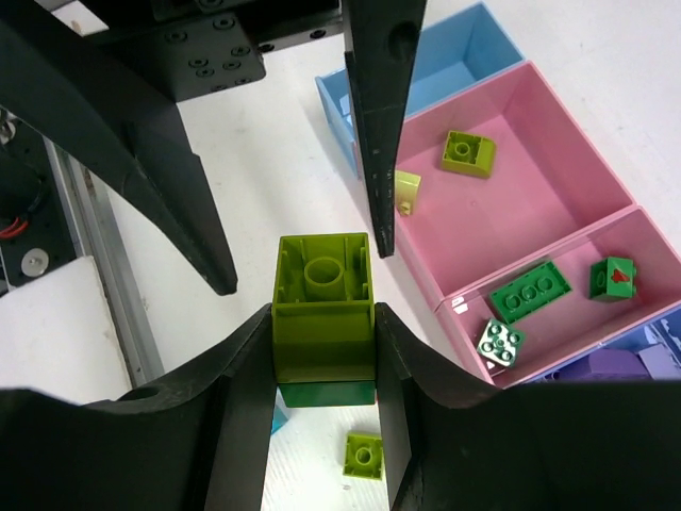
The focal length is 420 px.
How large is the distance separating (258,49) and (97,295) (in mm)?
362

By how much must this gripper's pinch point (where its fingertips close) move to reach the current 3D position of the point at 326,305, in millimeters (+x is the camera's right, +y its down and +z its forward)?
(0, -5, -17)

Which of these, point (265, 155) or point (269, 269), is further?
point (265, 155)

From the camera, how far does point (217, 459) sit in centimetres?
7.1

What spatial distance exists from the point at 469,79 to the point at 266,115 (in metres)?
0.216

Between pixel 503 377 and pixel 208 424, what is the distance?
11.99 inches

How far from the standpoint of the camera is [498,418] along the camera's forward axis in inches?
1.55

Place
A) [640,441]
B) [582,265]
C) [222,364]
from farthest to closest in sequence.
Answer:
[582,265] > [222,364] > [640,441]

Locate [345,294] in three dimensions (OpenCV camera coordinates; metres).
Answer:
(0.001, 0.012, 0.145)

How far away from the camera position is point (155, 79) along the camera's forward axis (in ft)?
0.469

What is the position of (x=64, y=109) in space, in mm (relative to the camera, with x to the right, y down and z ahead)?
(-68, -36, 101)

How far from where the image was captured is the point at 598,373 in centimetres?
29.9

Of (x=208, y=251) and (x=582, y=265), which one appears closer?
(x=208, y=251)

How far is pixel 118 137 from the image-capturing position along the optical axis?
11.1 cm

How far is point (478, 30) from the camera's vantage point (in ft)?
1.288

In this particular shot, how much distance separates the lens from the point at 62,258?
0.430 m

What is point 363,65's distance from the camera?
0.107 meters

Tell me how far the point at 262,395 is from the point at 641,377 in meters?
0.326

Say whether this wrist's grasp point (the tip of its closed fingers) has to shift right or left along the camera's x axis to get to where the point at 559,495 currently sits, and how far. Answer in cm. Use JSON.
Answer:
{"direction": "right", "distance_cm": 2.1}

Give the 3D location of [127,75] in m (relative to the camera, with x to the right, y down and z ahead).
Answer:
(-0.066, -0.056, 0.127)

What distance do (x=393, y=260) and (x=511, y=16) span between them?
0.300 metres

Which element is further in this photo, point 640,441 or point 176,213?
point 176,213

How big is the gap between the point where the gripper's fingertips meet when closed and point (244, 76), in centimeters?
9.4

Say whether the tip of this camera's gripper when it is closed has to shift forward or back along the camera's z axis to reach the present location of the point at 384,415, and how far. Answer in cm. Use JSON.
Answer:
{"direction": "back", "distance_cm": 4.1}

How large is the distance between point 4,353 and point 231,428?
46.2 cm

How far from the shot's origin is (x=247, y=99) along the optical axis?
46.0 centimetres

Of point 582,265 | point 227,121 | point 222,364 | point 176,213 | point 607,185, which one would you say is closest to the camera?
point 222,364
